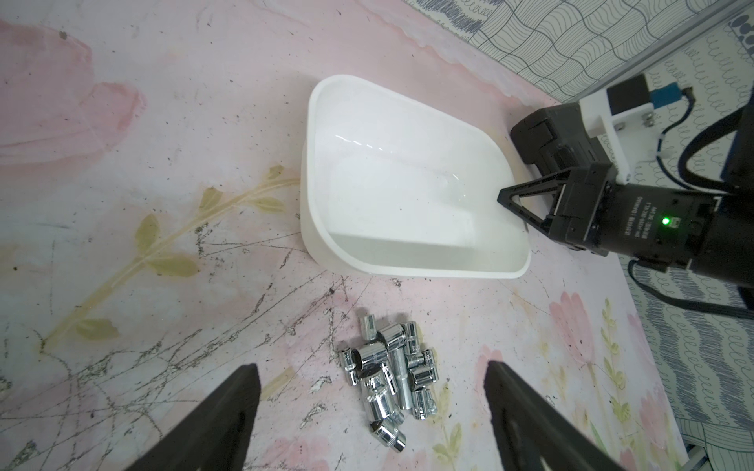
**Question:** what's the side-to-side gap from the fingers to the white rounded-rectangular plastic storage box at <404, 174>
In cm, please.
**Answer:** right 3.7 centimetres

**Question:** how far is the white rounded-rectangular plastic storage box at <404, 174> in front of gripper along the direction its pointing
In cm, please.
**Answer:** about 23.9 centimetres

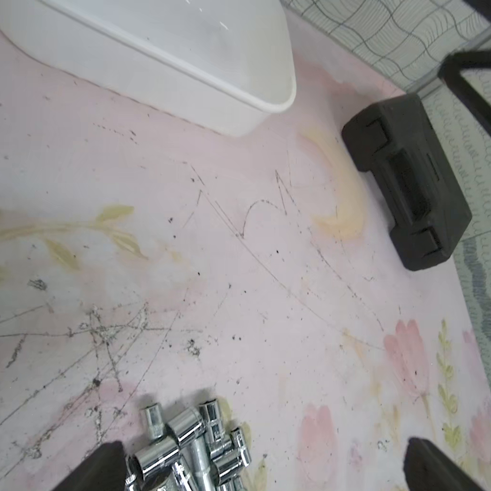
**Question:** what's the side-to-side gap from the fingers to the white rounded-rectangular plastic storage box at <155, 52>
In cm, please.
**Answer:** left 7.4 centimetres

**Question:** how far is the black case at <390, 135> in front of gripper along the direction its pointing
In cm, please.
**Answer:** about 39.5 centimetres

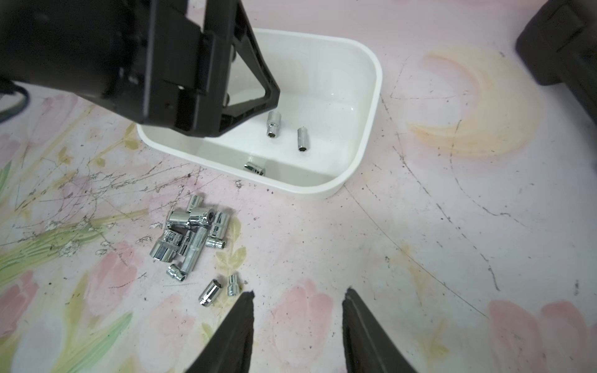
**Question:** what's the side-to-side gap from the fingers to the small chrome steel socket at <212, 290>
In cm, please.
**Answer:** left 8.5 centimetres

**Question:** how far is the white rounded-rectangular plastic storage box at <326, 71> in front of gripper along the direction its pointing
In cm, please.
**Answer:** about 21.9 centimetres

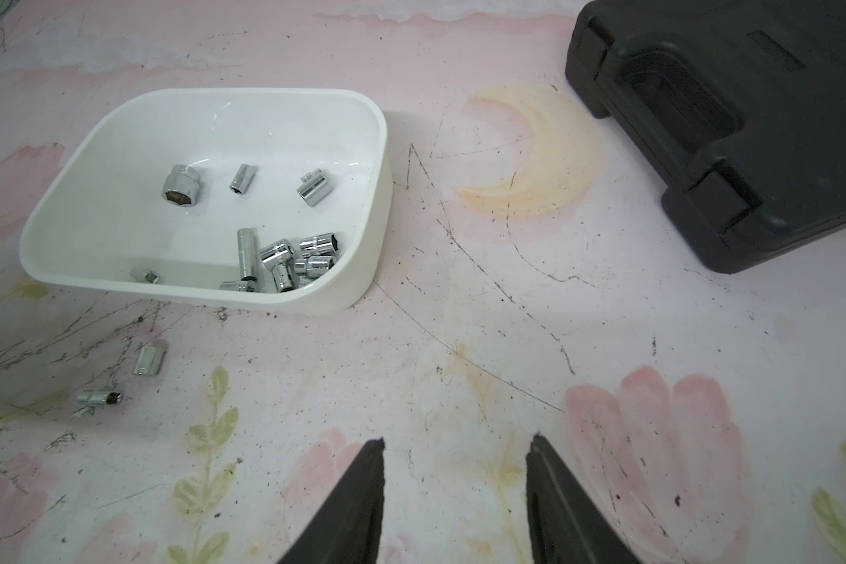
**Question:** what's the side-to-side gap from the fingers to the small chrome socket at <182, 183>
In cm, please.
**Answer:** left 24.5 centimetres

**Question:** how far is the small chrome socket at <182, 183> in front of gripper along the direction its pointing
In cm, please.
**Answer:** about 22.8 centimetres

